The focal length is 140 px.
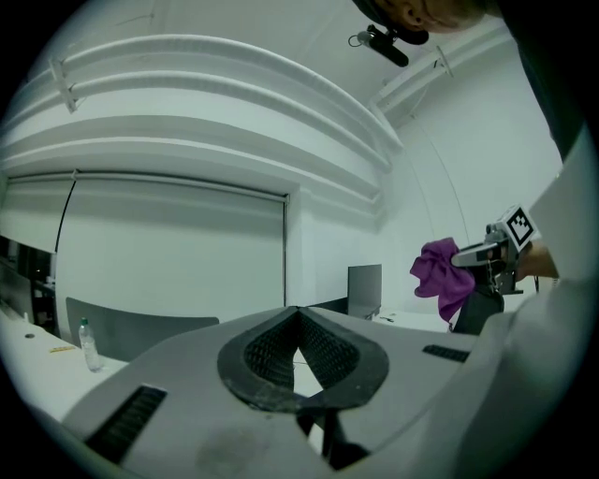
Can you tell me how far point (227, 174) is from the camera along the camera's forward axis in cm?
79.9

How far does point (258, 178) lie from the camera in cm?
86.9

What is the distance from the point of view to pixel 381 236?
1389 mm

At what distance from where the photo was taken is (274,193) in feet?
3.493

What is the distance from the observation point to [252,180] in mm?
882

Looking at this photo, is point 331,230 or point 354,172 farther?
point 354,172

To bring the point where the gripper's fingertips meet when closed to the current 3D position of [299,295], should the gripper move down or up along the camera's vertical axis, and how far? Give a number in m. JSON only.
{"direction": "down", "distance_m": 0.293}

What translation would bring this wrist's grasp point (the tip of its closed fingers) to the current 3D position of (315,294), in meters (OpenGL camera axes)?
(0.110, -0.314, -0.771)

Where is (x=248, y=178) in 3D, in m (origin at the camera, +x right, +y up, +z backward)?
(-0.324, 0.396, -0.859)

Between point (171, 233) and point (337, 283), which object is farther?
point (337, 283)

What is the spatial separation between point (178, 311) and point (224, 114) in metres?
1.204

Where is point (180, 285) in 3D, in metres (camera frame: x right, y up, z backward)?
(-0.670, -0.272, -0.645)

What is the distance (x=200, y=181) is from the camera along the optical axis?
2.575ft

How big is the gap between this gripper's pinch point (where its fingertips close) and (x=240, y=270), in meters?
0.836

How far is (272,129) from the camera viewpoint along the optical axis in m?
0.805

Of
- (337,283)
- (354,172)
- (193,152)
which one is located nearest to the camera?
(193,152)

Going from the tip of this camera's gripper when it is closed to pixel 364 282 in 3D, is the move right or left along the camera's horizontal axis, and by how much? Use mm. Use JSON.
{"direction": "right", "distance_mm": 401}

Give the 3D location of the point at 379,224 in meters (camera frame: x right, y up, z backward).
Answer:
(0.896, 0.146, -1.418)

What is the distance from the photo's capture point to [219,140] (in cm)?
72.6

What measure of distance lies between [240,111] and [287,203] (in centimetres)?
74.5

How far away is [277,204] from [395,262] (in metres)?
1.277

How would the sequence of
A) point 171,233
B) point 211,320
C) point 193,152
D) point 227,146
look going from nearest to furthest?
point 211,320 < point 193,152 < point 171,233 < point 227,146

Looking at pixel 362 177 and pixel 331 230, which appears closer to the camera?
pixel 331 230

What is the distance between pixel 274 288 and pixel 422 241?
137.9cm

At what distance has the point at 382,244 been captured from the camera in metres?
1.374

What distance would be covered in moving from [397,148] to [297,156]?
75.7 centimetres

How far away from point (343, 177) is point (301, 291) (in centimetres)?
103.9
